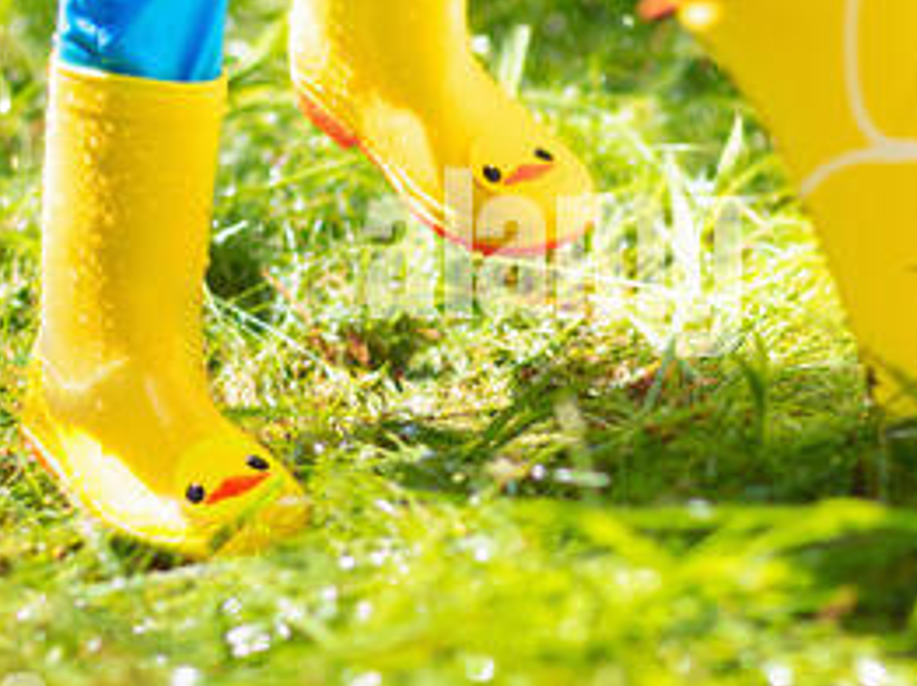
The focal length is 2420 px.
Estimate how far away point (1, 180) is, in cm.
134.9
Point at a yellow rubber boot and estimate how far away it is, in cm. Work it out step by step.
Position in the image: (141, 323)
Edge pixels: (103, 75), (176, 551)
Span in pixels = √((176 - 103)² + (551 - 75)²) = 482 px
Physical span ≈ 21.0 cm
Depth = focal length · physical span / span in pixels = 2420 · 21.0 / 482 = 105.4 cm
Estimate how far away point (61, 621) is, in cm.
98.2
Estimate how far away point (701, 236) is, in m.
1.282
